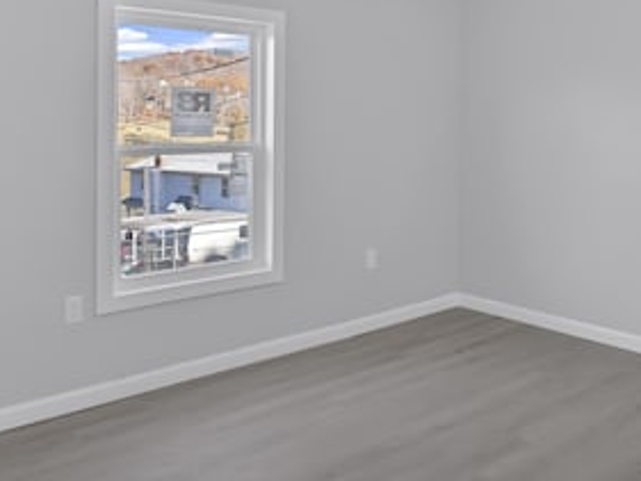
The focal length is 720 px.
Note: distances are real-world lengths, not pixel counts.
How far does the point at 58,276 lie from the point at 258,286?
1.08 m

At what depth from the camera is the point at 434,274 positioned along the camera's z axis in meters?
5.11

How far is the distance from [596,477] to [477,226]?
249cm

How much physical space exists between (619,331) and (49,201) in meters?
3.16

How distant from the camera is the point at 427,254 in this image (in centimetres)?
505

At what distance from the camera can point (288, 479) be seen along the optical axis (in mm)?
2924

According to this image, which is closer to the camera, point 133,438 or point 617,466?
point 617,466

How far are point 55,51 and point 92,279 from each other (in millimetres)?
1090

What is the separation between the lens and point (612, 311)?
4.20 m

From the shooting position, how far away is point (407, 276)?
4959mm

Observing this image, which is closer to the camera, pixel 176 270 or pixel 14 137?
pixel 14 137

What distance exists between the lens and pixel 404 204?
16.0 ft

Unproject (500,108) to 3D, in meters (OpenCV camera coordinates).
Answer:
(1.24, -0.91, 4.75)

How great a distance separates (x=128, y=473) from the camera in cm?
306

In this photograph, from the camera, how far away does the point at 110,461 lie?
3.17 m

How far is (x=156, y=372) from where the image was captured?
3.96m

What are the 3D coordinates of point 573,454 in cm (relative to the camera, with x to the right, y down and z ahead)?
(104, 87, 295)

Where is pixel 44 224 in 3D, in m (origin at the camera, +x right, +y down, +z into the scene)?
(-1.24, -0.10, 3.56)

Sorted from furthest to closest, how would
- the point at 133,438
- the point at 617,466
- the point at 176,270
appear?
the point at 176,270 > the point at 133,438 > the point at 617,466

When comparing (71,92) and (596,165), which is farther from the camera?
(596,165)

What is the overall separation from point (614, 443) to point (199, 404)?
1.93m

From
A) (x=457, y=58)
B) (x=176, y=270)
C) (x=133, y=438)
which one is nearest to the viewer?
(x=133, y=438)

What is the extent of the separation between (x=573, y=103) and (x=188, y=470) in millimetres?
2960
